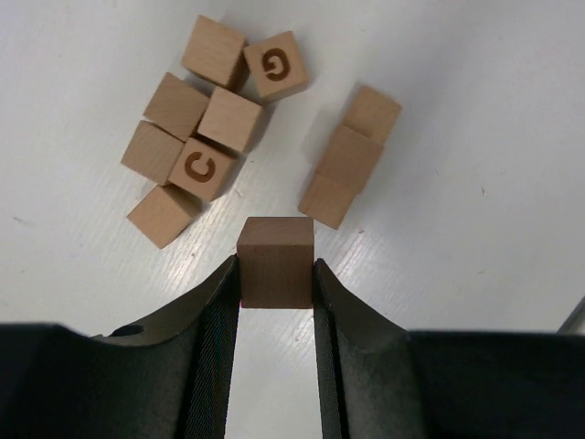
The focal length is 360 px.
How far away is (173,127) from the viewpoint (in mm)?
213

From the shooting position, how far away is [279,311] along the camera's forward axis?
263 mm

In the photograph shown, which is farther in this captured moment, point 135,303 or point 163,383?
point 135,303

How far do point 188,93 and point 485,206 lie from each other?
21.0 cm

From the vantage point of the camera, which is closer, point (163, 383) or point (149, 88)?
point (163, 383)

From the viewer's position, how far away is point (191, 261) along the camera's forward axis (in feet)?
0.84

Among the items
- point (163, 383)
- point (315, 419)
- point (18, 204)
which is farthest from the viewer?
point (315, 419)

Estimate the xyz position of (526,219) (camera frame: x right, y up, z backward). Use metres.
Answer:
(0.166, 0.002, -0.249)

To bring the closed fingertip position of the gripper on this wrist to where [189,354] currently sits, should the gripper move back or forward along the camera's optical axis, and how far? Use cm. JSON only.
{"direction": "back", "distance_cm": 7.4}

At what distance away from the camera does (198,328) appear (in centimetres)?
8.2

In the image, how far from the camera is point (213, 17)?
22.8cm

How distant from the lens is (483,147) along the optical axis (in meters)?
0.24

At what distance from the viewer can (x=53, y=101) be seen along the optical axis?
23.8 centimetres

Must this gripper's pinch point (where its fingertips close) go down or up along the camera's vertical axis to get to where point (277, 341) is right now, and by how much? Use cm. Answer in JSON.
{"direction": "down", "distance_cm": 7.2}

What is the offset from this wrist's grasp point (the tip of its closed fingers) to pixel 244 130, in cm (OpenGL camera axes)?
(-2.2, 7.2, -6.3)

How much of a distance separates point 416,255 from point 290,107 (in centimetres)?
13.6

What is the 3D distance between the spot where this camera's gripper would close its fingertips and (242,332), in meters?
0.14

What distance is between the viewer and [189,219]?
8.76 inches

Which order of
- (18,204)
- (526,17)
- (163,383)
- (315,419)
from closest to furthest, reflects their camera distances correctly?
(163,383) < (526,17) < (18,204) < (315,419)

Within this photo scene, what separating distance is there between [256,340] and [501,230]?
7.64 inches

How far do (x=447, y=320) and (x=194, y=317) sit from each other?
23.2 centimetres

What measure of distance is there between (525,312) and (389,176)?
0.14m

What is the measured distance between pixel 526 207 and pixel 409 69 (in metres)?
0.13

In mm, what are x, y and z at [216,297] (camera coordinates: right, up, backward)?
(-21, -21, -100)

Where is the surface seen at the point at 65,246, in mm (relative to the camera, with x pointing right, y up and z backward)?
(-163, -18, -256)

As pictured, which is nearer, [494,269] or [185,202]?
[185,202]

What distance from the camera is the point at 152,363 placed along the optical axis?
56 mm
